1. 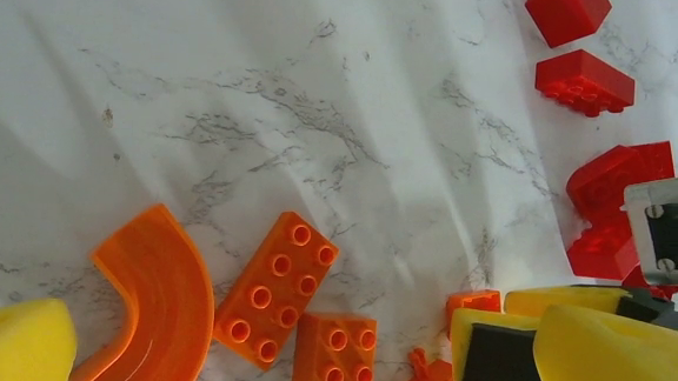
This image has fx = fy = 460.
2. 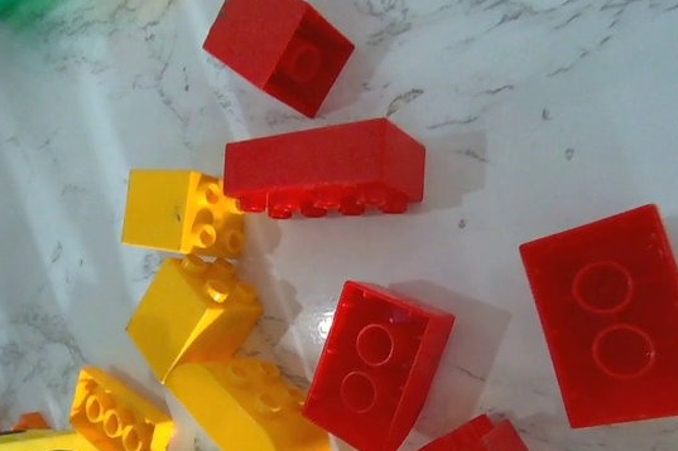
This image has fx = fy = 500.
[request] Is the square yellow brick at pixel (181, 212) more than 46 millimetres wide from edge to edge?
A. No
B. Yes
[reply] A.
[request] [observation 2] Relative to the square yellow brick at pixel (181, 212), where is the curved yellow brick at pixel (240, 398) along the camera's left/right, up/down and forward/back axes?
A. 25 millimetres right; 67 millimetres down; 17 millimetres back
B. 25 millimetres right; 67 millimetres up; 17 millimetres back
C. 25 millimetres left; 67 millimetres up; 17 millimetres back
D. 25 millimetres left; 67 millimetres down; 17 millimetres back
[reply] A.
